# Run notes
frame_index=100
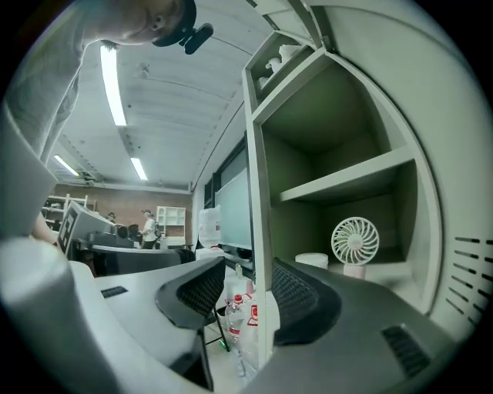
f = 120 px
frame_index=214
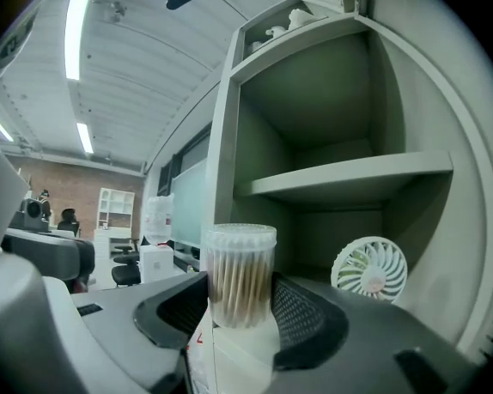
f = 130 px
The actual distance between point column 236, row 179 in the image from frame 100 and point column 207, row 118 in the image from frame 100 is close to 4.0 ft.
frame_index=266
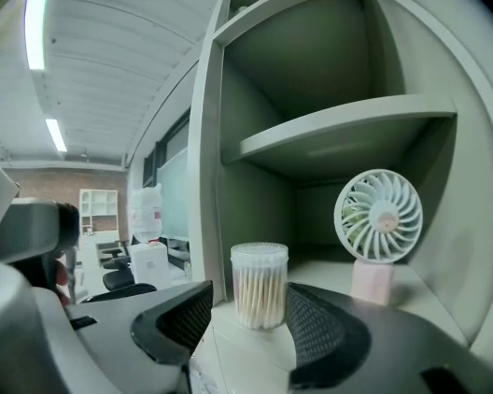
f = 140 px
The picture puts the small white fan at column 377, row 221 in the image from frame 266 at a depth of 0.2 ft.
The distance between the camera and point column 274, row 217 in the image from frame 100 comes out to 0.9 ft.
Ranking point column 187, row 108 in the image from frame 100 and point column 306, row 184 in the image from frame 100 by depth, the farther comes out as point column 187, row 108 in the image from frame 100.
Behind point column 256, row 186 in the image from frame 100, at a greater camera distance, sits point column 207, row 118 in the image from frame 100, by 4.9 ft.
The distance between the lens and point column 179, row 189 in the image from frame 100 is 12.5 ft.
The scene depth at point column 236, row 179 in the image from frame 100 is 6.9 ft.
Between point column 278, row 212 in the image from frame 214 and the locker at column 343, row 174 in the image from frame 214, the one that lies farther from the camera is point column 278, row 212 in the image from frame 214.
